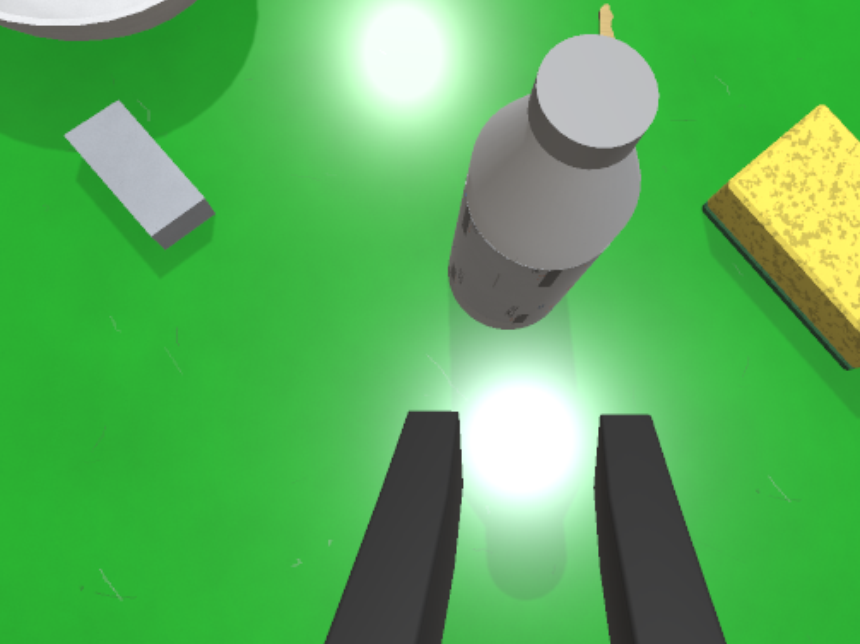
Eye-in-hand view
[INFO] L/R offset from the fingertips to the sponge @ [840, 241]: Right by 5.3 inches
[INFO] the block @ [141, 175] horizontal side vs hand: Left
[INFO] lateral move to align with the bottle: Right by 0.2 inches
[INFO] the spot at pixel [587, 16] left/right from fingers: Right by 1.0 inches
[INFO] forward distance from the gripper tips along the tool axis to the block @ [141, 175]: 6.9 inches
